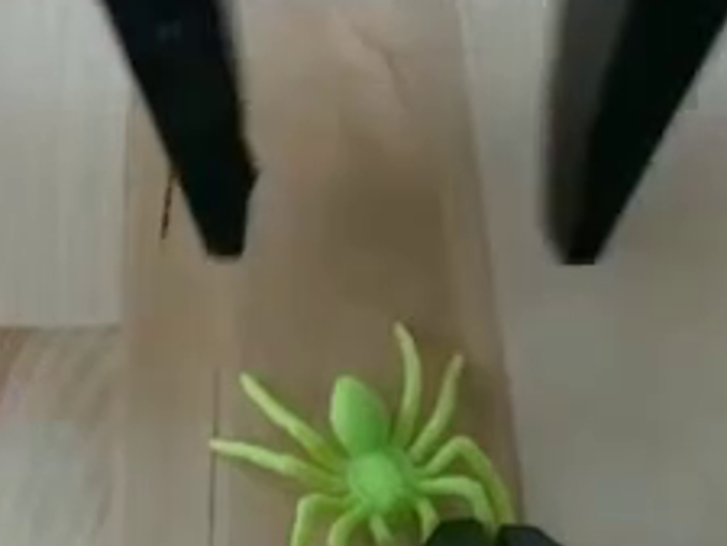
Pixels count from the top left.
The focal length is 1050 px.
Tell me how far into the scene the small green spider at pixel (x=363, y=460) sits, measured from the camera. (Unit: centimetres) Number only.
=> 10.8
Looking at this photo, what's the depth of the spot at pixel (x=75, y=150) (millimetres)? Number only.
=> 126
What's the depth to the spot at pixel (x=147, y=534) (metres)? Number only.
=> 0.105
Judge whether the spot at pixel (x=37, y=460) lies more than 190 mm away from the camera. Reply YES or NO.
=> NO
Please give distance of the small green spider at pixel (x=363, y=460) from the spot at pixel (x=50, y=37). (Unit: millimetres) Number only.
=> 67
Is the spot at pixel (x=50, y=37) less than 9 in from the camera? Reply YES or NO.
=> YES
